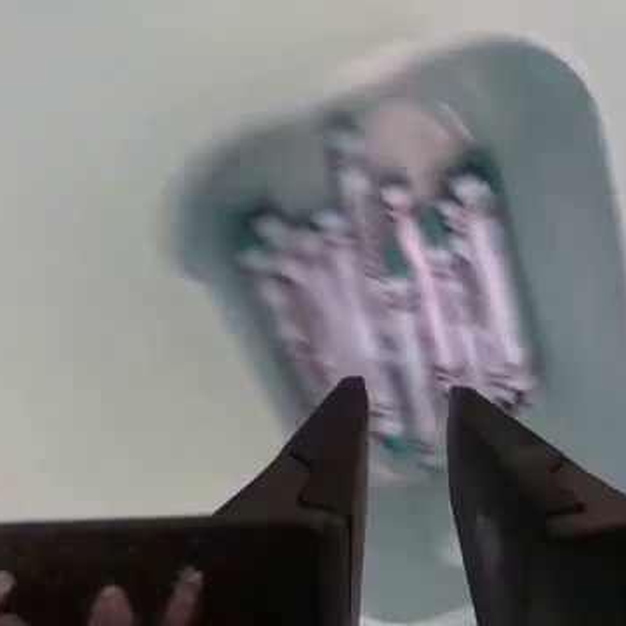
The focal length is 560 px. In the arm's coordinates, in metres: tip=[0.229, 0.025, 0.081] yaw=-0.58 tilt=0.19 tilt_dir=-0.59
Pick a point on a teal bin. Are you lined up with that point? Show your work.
Teal bin: pixel (579, 261)
Spot straight below the gripper: (353, 297)
Offset right in the picture ≈ 0.074 m
Offset up in the picture ≈ 0.008 m
Picture right, in the arm's axes = (cos(yaw), sin(yaw)) = (cos(-0.58), sin(-0.58)) = (0.836, -0.548)
Picture up, in the arm's axes = (-sin(yaw), cos(yaw)) = (0.548, 0.836)
Move = offset right * picture right + offset up * picture up = 0.074 * (0.836, -0.548) + 0.008 * (0.548, 0.836) = (0.066, -0.034) m
New position = tip + move = (0.229, 0.025) + (0.066, -0.034) = (0.295, -0.009) m
Length of the move = sqrt(0.066^2 + (-0.034)^2) = 0.074 m
Lined up (within 0.02 m)? 0.074 >= 0.02, so no
